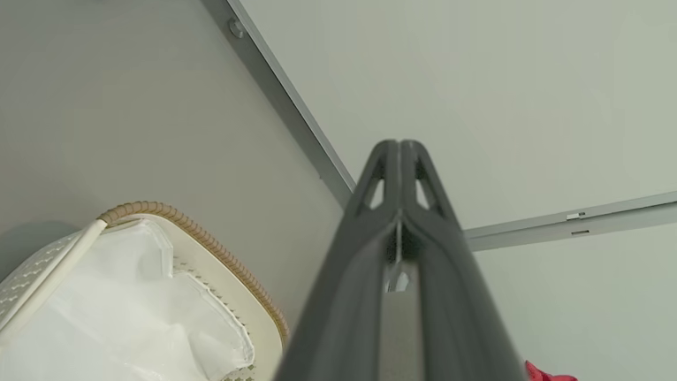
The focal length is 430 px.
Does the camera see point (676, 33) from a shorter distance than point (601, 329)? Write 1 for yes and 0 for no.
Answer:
1
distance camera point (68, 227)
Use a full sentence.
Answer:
Measured from the camera, point (68, 227) is 521 millimetres away.
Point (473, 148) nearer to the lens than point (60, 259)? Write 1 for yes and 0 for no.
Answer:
0
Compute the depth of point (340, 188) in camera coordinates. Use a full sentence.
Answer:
From the lens, point (340, 188) is about 1016 millimetres away.
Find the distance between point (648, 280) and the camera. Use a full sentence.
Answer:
In camera coordinates, point (648, 280) has a depth of 910 millimetres.
